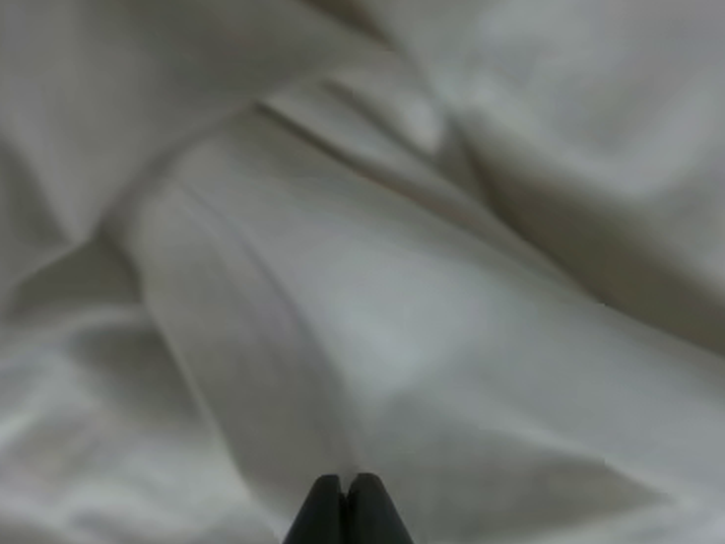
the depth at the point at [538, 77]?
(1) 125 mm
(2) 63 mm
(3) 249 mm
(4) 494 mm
1
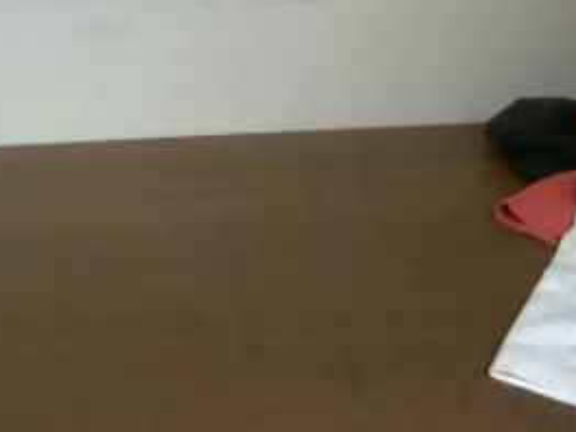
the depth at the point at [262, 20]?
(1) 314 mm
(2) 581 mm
2
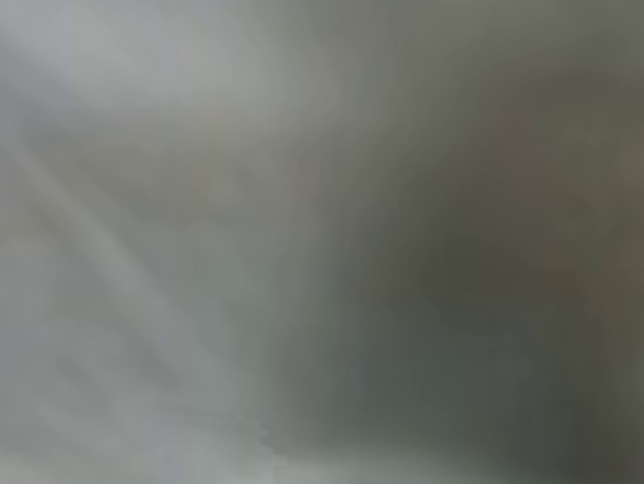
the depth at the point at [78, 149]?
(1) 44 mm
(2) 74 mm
2
